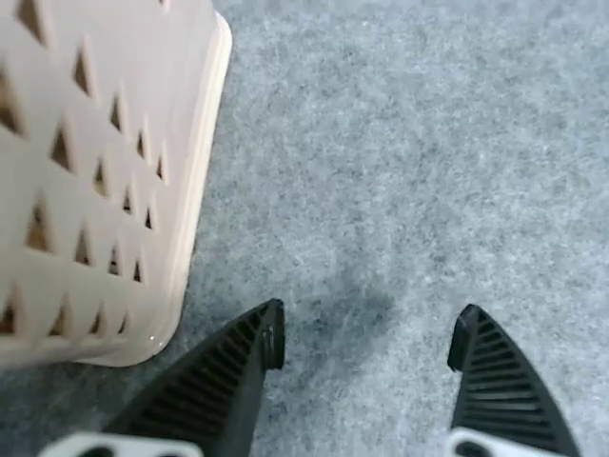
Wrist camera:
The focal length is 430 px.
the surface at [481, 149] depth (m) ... 0.162
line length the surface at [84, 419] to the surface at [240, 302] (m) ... 0.060
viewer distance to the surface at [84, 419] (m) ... 0.137
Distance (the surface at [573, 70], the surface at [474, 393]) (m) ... 0.145
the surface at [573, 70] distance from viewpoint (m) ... 0.171
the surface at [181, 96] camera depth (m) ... 0.135
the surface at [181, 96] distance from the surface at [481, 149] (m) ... 0.109
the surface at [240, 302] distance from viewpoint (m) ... 0.147
